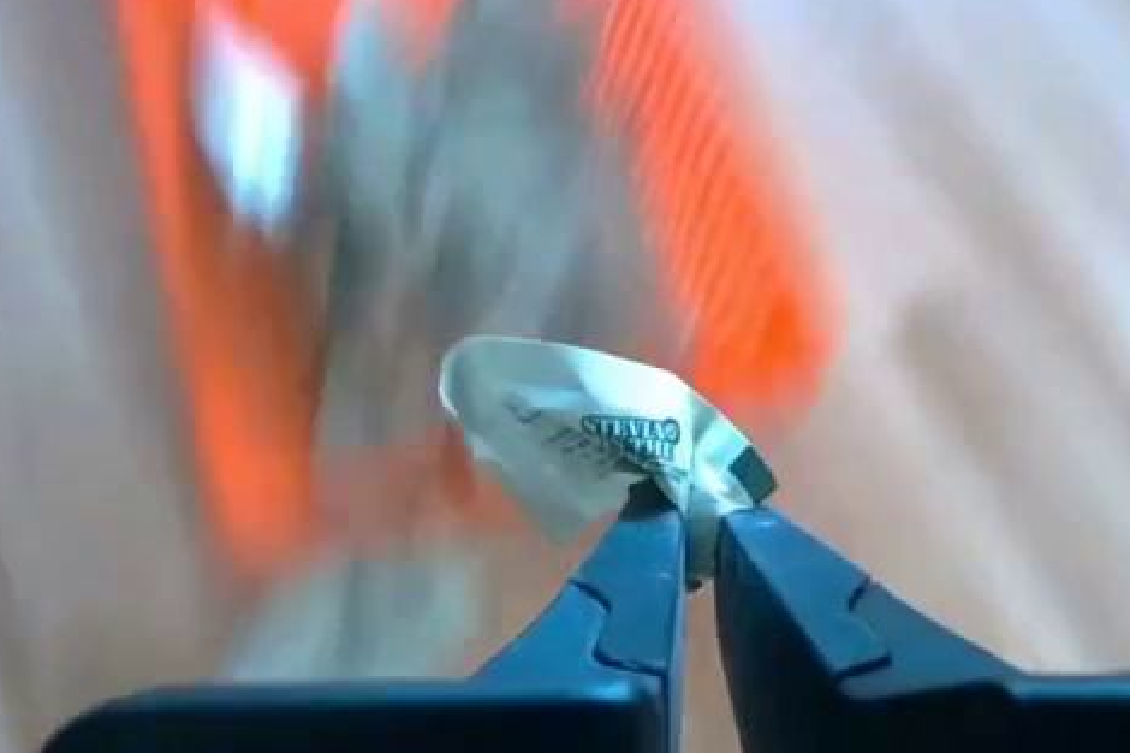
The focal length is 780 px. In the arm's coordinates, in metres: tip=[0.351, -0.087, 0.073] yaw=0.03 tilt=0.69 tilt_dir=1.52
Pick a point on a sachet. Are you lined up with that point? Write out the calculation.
Sachet: pixel (583, 448)
Where the gripper would land if lowered vertically: (651, 566)
Error right in the picture ≈ -0.018 m
Error up in the picture ≈ 0.007 m
Picture right, in the arm's axes = (cos(yaw), sin(yaw)) = (cos(0.03), sin(0.03)) = (1.000, 0.030)
Picture up, in the arm's axes = (-sin(yaw), cos(yaw)) = (-0.030, 1.000)
Move = error right × picture right + error up × picture up = -0.018 × (1.000, 0.030) + 0.007 × (-0.030, 1.000) = (-0.018, 0.006) m
Goal = tip + move = (0.351, -0.087) + (-0.018, 0.006) = (0.333, -0.081) m
Length of the move = √((-0.018)² + 0.006²) = 0.019 m
Lined up (within 0.02 m)? 0.019 < 0.02, so yes
